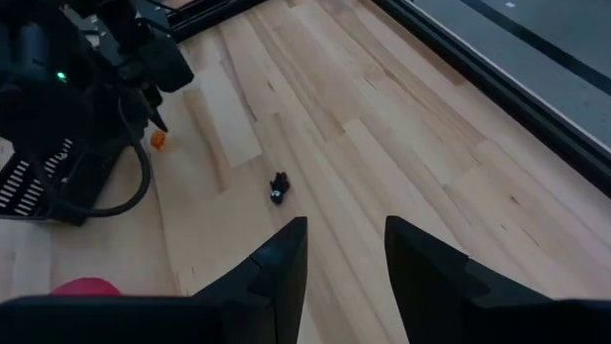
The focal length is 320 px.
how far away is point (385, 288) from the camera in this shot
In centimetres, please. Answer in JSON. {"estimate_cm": 27.8}
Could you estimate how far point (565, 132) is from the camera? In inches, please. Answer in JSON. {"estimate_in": 11.9}
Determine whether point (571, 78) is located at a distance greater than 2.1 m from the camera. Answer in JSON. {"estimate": false}
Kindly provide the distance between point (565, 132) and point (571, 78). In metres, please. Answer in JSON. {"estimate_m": 1.458}
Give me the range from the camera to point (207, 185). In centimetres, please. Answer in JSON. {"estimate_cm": 38.5}
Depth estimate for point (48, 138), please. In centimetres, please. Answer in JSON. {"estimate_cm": 24.5}
